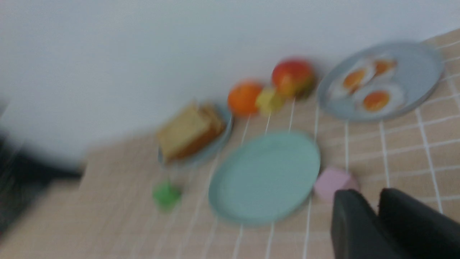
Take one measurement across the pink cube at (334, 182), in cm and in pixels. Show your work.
True span ~ 4.8 cm
Edges: (314, 191), (351, 175)
Span in the image = sqrt((351 - 314)**2 + (191 - 175)**2) = 40 px
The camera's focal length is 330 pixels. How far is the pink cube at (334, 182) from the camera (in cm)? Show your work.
Distance = focal length * true span / span in the image = 330 * 4.8 / 40 = 39.6 cm
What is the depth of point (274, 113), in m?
0.603
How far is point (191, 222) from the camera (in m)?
0.507
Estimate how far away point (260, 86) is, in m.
0.637
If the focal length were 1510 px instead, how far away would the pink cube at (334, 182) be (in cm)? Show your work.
Distance = focal length * true span / span in the image = 1510 * 4.8 / 40 = 181.2 cm
